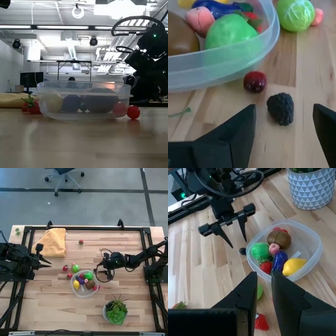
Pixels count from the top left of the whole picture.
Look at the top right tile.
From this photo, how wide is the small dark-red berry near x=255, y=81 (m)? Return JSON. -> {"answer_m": 0.021}
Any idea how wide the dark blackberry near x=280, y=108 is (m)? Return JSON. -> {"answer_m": 0.022}
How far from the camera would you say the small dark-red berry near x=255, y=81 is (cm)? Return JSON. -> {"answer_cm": 13.9}
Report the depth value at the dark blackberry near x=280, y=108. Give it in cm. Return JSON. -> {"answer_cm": 12.4}
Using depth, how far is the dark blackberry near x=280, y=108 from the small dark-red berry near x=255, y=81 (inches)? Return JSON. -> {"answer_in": 1.4}
